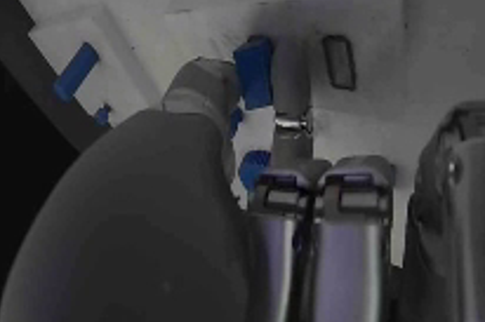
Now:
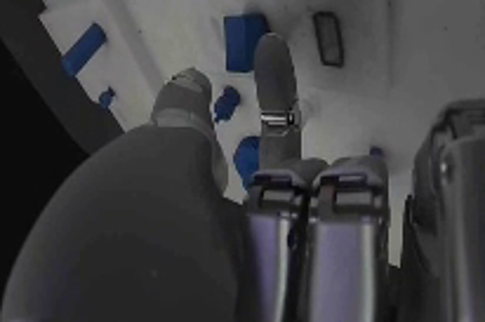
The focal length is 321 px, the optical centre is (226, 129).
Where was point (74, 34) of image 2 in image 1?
[66, 54]
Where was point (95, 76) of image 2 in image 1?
[91, 94]
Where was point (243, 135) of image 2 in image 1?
[247, 149]
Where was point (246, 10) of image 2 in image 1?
[248, 32]
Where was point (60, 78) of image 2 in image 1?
[55, 99]
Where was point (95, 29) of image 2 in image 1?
[87, 49]
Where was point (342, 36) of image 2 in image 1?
[354, 59]
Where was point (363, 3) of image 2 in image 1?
[379, 26]
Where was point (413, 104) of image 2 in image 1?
[429, 123]
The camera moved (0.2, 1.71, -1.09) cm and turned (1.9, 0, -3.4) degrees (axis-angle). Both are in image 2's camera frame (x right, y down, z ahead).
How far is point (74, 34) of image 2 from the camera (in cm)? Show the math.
Same point in image 1: (66, 54)
Lens distortion: too large to triangulate
Depth by eye ~ 27.5 cm
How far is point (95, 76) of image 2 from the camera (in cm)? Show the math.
Same point in image 1: (91, 94)
Lens distortion: too large to triangulate
Depth by eye ~ 31.0 cm
